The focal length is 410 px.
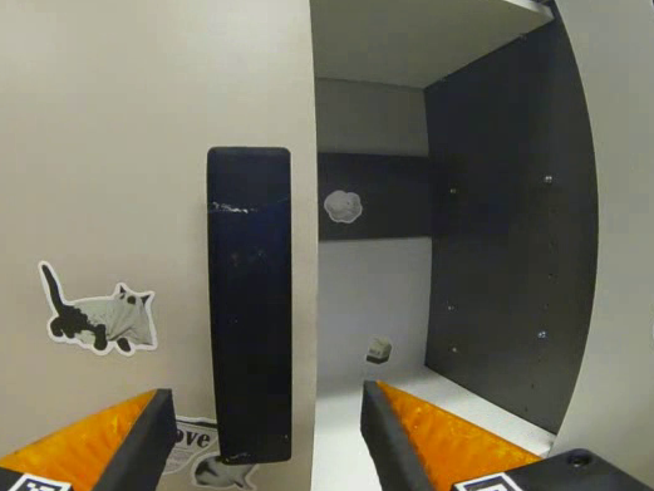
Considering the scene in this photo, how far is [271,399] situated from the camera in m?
0.144

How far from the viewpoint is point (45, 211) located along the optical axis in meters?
0.144

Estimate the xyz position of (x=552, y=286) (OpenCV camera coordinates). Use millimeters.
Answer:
(210, 47, 328)

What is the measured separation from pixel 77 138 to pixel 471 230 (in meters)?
0.406

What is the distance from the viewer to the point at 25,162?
0.139 meters

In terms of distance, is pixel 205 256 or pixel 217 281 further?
pixel 205 256

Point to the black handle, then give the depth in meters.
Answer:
(249, 304), 0.138 meters

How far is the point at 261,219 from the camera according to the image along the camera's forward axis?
0.446 ft

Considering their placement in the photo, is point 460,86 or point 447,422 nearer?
point 447,422

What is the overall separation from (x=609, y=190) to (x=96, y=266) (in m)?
0.339

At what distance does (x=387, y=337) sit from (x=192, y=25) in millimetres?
481

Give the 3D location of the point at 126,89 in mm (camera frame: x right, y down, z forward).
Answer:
(-88, -78, 150)

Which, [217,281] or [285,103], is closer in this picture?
[217,281]

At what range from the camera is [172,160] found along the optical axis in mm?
159

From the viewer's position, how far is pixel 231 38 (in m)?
0.161

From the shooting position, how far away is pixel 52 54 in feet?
0.447

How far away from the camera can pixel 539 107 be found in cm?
31.3
